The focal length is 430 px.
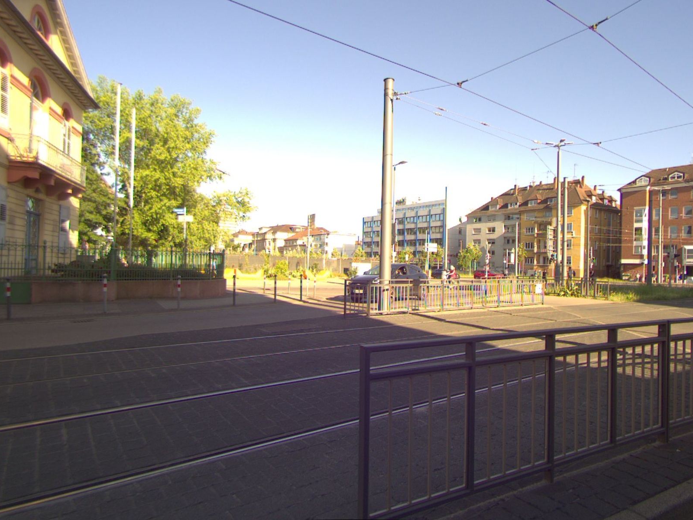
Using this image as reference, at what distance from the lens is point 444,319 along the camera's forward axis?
10.7 meters

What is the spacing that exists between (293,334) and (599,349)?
213 inches

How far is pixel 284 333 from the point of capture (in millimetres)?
8206

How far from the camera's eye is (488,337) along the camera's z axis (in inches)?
320

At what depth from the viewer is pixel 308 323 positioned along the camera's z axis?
960cm

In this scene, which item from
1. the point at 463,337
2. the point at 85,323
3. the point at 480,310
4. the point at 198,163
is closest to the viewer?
the point at 463,337

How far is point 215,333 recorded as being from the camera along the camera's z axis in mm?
8055

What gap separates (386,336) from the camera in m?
8.17

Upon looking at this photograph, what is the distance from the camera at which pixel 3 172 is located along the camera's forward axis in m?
14.6

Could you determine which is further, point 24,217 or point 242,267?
point 242,267

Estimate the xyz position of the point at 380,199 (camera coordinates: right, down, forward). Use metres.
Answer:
(0.97, -1.64, 12.02)

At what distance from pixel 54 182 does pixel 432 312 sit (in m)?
16.0

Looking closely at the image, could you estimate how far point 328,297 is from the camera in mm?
17553

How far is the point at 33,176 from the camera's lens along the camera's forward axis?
15926 millimetres

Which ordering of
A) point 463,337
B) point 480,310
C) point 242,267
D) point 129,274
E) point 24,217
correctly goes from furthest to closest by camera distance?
point 242,267, point 24,217, point 129,274, point 480,310, point 463,337

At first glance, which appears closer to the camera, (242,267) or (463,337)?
(463,337)

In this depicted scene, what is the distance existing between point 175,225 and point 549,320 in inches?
2082

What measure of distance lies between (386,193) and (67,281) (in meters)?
10.3

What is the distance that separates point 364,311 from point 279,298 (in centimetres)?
574

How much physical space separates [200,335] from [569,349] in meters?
6.37

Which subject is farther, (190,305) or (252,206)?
(252,206)

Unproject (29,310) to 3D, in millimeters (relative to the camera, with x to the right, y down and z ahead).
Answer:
(-8124, 1258, 11182)

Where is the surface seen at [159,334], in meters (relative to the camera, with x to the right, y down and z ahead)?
(-3.33, 1.27, 7.69)
